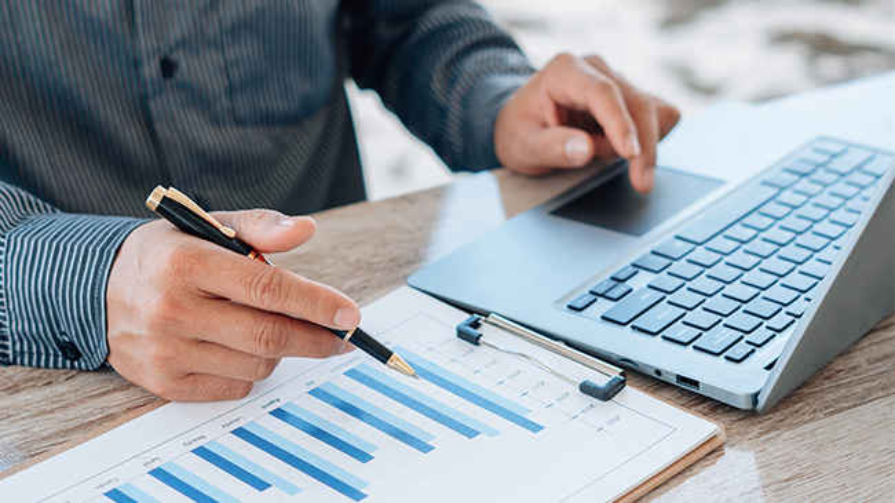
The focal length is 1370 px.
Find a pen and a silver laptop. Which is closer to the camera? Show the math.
Pen: at (229, 240), depth ≈ 59.9 cm
Silver laptop: at (701, 269), depth ≈ 66.9 cm
Compare the depths: 59.9 < 66.9
Answer: pen
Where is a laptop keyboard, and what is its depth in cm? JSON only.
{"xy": [745, 258], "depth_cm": 67.5}
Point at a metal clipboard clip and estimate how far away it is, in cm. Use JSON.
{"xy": [550, 346], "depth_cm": 62.3}
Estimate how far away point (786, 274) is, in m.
0.66
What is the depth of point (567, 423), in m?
0.58
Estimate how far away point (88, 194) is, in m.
0.87
